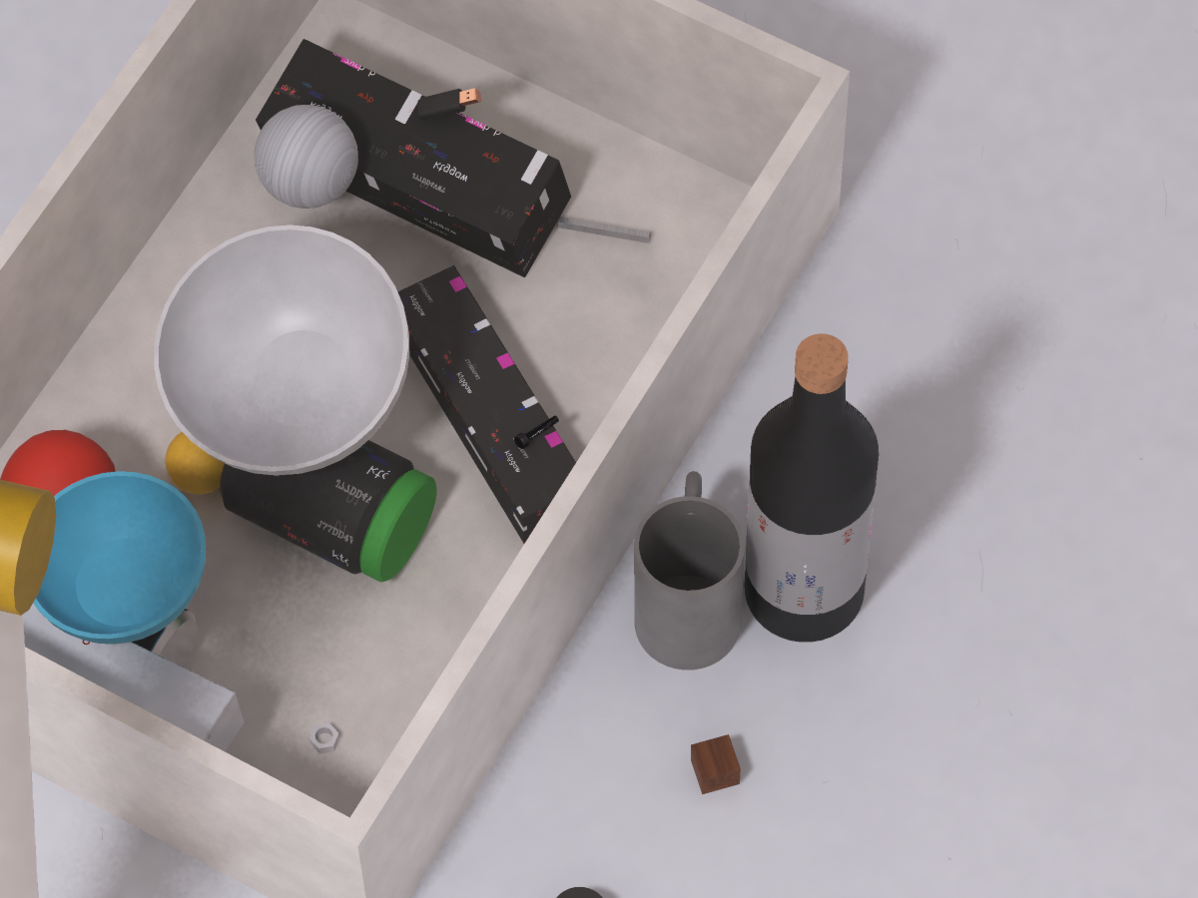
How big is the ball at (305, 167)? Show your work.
True size ≈ 6.5 cm
Edges: (305, 105), (305, 208)
Apparent size = 208 − 105 = 103 px
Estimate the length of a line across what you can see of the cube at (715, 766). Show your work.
True size ≈ 3.1 cm
Edges: (708, 740), (722, 788)
Apparent size = √((722 − 708)² + (788 − 740)²) = 50 px
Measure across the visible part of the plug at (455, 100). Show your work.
True size ≈ 4.4 cm
Edges: (417, 110), (480, 95)
Apparent size = √((480 − 417)² + (110 − 95)²) = 65 px
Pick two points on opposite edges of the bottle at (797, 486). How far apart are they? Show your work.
True size ≈ 7.5 cm
Edges: (749, 483), (875, 492)
Apparent size = √((875 − 749)² + (492 − 483)²) = 126 px
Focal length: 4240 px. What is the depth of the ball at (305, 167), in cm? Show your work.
Depth = focal length × true size / apparent size = 4240 × 6.5 / 103 = 267.6 cm
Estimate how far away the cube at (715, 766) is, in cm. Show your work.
Depth = focal length × true size / apparent size = 4240 × 3.1 / 50 = 262.9 cm
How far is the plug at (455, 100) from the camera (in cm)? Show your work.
Depth = focal length × true size / apparent size = 4240 × 4.4 / 65 = 287.0 cm
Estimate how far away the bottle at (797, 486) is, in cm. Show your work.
Depth = focal length × true size / apparent size = 4240 × 7.5 / 126 = 252.4 cm
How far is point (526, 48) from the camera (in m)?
2.820
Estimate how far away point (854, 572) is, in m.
2.600
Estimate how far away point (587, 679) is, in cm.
265.2
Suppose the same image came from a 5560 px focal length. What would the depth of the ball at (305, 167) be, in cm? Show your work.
Depth = focal length × true size / apparent size = 5560 × 6.5 / 103 = 350.9 cm
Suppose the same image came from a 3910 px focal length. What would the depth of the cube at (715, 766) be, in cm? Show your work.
Depth = focal length × true size / apparent size = 3910 × 3.1 / 50 = 242.4 cm
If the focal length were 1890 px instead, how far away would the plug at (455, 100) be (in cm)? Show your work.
Depth = focal length × true size / apparent size = 1890 × 4.4 / 65 = 127.9 cm
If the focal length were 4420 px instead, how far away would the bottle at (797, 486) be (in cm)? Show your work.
Depth = focal length × true size / apparent size = 4420 × 7.5 / 126 = 263.1 cm
